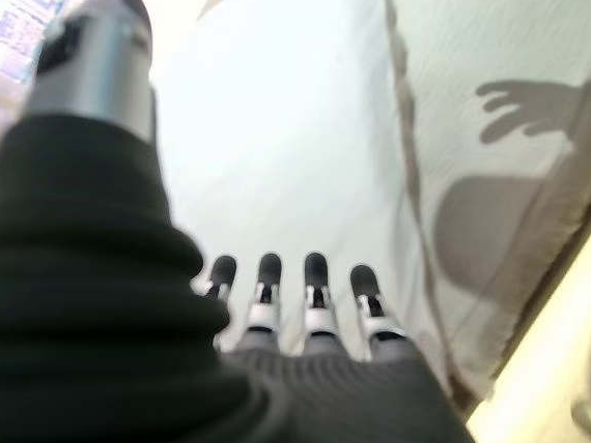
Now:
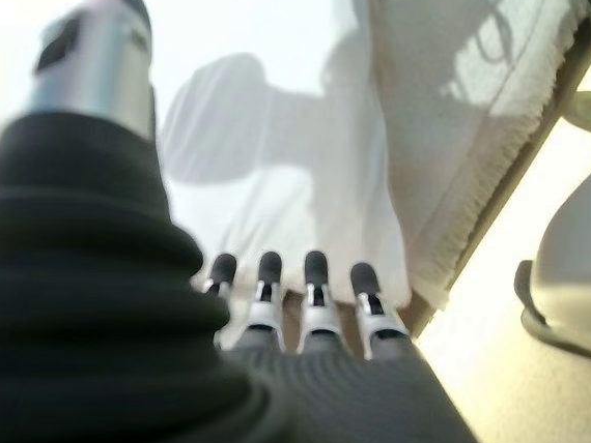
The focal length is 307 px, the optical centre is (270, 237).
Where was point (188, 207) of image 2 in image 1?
hidden
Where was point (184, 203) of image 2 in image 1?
hidden
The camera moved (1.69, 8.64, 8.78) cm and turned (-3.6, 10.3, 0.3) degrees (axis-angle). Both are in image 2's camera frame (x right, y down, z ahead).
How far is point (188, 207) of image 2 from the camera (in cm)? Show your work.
Same point in image 1: hidden, so can't triangulate
Depth ≈ 33.6 cm
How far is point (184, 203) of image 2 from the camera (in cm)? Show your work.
Same point in image 1: hidden, so can't triangulate
Depth ≈ 33.9 cm
